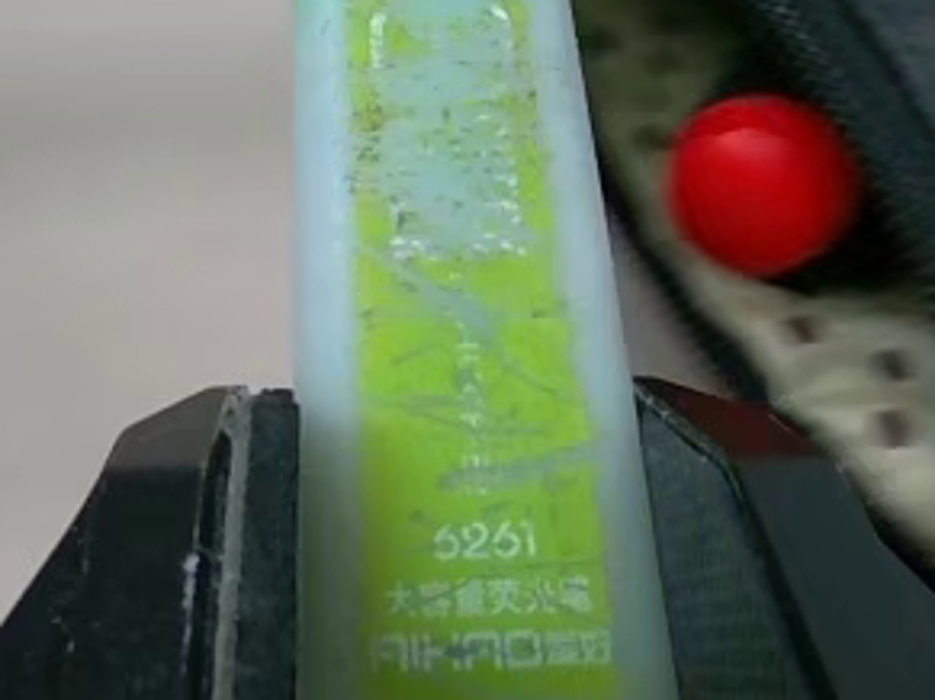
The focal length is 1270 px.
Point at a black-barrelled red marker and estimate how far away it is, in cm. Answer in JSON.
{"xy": [763, 187], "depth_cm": 15.0}
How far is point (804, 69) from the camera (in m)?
0.139
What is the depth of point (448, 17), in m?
0.111
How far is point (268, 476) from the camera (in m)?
0.082
